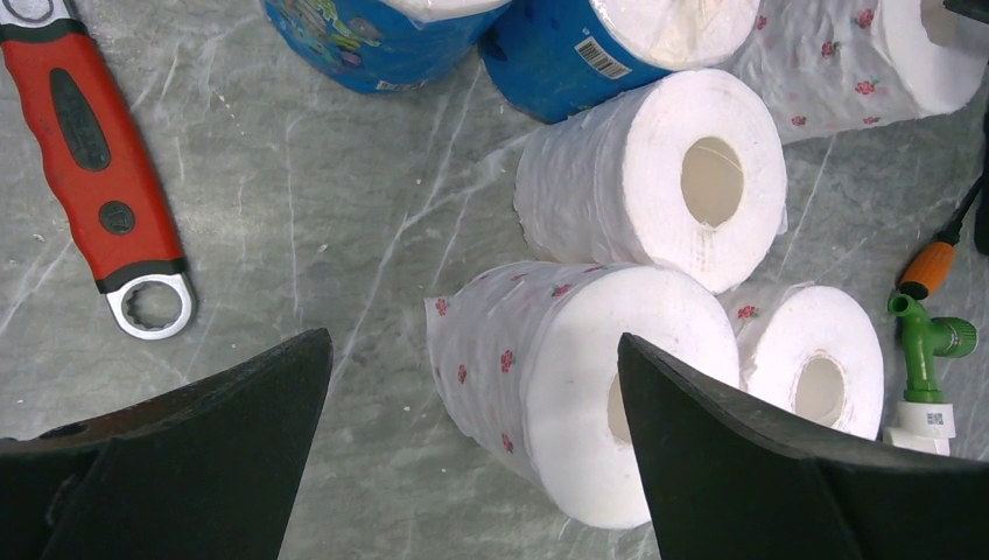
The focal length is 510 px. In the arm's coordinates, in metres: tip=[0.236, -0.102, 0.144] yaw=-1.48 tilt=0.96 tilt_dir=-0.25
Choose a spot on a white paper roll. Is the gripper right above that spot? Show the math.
White paper roll: at (524, 335)
Where the gripper would land: (372, 313)
Error right in the picture ≈ 0.037 m
Error up in the picture ≈ -0.003 m
Picture right, in the arm's axes = (cos(yaw), sin(yaw)) = (cos(-1.48), sin(-1.48)) = (0.091, -0.996)
Picture up, in the arm's axes = (-sin(yaw), cos(yaw)) = (0.996, 0.091)
Move = error right · picture right + error up · picture up = 0.037 · (0.091, -0.996) + (-0.003) · (0.996, 0.091) = (0.000, -0.037) m
Goal = tip + move = (0.236, -0.102) + (0.000, -0.037) = (0.236, -0.139) m
Length of the move = √(0.000² + (-0.037)²) = 0.037 m
Lined up (within 0.02 m)? 0.037 ≥ 0.02, so no
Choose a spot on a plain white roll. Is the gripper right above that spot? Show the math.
Plain white roll: at (650, 181)
Where the gripper would land: (372, 313)
Error right in the picture ≈ 0.093 m
Error up in the picture ≈ 0.062 m
Picture right, in the arm's axes = (cos(yaw), sin(yaw)) = (cos(-1.48), sin(-1.48)) = (0.091, -0.996)
Picture up, in the arm's axes = (-sin(yaw), cos(yaw)) = (0.996, 0.091)
Move = error right · picture right + error up · picture up = 0.093 · (0.091, -0.996) + 0.062 · (0.996, 0.091) = (0.070, -0.087) m
Goal = tip + move = (0.236, -0.102) + (0.070, -0.087) = (0.306, -0.189) m
Length of the move = √(0.070² + (-0.087)²) = 0.112 m
Lined up (within 0.02 m)? 0.112 ≥ 0.02, so no
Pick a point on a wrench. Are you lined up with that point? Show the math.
Wrench: at (100, 175)
Where the gripper would land: (372, 313)
Error right in the picture ≈ -0.117 m
Error up in the picture ≈ 0.060 m
Picture right, in the arm's axes = (cos(yaw), sin(yaw)) = (cos(-1.48), sin(-1.48)) = (0.091, -0.996)
Picture up, in the arm's axes = (-sin(yaw), cos(yaw)) = (0.996, 0.091)
Move = error right · picture right + error up · picture up = -0.117 · (0.091, -0.996) + 0.060 · (0.996, 0.091) = (0.049, 0.122) m
Goal = tip + move = (0.236, -0.102) + (0.049, 0.122) = (0.285, 0.020) m
Length of the move = √(0.049² + 0.122²) = 0.131 m
Lined up (within 0.02 m)? 0.131 ≥ 0.02, so no
